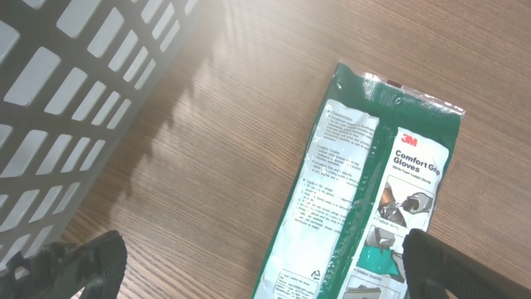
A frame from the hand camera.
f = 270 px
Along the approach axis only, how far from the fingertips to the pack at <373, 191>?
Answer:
0.128 m
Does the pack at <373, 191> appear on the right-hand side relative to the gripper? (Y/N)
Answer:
Y
